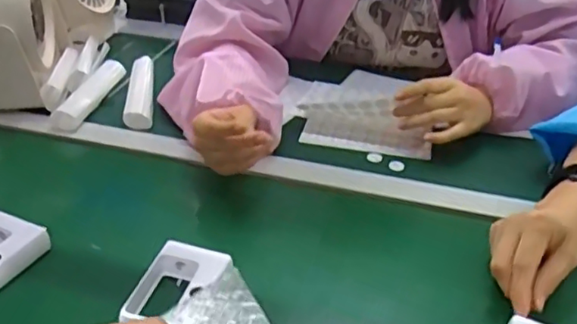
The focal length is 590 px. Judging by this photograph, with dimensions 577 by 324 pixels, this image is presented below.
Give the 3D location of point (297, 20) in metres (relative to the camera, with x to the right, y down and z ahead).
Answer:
(0.014, -0.213, 0.895)

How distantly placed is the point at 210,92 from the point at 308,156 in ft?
0.458

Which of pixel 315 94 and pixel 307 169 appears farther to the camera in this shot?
pixel 315 94

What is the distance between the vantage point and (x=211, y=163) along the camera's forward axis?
633 millimetres

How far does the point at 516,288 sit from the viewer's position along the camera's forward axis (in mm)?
494

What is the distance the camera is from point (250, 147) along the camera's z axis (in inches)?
23.96

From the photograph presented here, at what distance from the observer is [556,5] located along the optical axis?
0.801 m

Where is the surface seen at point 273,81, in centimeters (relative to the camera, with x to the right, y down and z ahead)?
(-2.1, -11.6, 85.5)

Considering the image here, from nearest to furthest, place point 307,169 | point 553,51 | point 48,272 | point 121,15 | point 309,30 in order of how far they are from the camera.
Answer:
point 48,272, point 307,169, point 553,51, point 309,30, point 121,15

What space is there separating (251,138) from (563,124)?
0.354m

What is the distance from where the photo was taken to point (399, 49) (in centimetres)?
88.6

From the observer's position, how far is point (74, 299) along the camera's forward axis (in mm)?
566

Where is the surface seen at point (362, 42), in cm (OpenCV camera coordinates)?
(11.2, -18.1, 89.7)

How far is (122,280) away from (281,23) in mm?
434

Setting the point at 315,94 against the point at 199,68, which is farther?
the point at 315,94

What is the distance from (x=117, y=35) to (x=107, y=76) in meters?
0.237

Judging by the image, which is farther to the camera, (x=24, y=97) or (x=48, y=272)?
(x=24, y=97)

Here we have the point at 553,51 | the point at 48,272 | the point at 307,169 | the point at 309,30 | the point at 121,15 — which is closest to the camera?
the point at 48,272

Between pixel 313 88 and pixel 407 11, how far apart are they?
0.176 metres

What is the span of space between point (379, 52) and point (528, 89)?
0.799ft

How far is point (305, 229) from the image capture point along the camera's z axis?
3.155 ft

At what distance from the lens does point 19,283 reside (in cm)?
53.5

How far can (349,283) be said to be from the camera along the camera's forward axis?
0.972 metres
